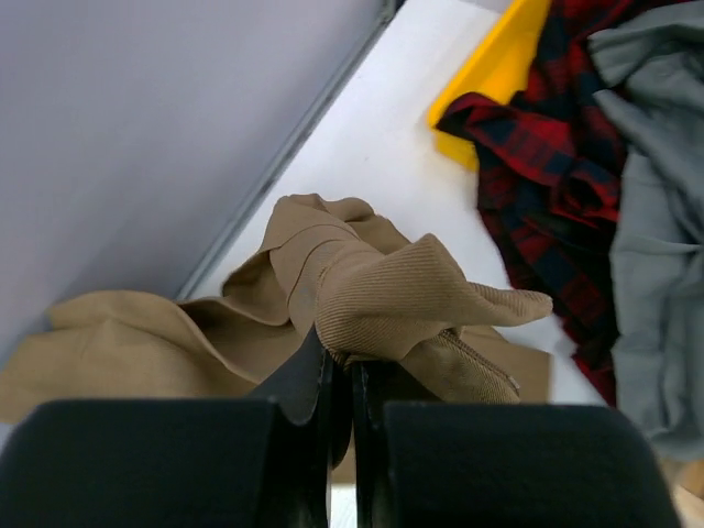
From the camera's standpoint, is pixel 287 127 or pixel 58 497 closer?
pixel 58 497

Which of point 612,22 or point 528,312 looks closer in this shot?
point 528,312

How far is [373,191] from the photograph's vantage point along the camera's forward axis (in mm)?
505

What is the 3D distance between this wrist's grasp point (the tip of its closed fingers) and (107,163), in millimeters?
295

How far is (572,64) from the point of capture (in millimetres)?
444

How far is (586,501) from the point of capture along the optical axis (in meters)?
0.03

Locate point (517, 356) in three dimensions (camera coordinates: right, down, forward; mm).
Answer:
(159, 86, 414)

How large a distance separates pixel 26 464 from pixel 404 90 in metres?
0.58

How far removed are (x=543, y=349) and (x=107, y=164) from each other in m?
0.43

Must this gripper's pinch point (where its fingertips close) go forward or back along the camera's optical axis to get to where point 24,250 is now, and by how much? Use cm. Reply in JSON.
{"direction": "forward", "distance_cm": 16.5}

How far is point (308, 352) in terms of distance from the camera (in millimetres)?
105

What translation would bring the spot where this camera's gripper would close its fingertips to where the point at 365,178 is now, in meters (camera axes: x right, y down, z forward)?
(0.016, -0.126, 0.363)

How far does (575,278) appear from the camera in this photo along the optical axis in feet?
1.31

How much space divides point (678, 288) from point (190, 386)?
39.1 cm

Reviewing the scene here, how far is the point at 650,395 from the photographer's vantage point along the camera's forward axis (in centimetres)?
35.0

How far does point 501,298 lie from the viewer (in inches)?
4.19

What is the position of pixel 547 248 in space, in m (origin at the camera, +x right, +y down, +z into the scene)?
(0.183, -0.019, 0.404)

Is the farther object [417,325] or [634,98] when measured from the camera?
[634,98]

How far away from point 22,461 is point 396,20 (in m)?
0.67

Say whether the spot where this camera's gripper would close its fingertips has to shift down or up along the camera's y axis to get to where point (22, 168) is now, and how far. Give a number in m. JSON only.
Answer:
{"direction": "up", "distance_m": 0.086}

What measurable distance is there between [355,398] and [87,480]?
54 mm

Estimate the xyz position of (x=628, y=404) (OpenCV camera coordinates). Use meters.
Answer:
(0.234, 0.116, 0.360)

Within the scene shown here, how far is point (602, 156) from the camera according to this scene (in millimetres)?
389

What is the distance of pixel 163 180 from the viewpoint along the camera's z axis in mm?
412

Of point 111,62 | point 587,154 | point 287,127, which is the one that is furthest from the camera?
point 287,127

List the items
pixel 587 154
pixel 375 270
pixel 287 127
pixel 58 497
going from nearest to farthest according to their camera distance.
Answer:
pixel 58 497 → pixel 375 270 → pixel 587 154 → pixel 287 127

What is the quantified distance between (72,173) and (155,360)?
0.16 m
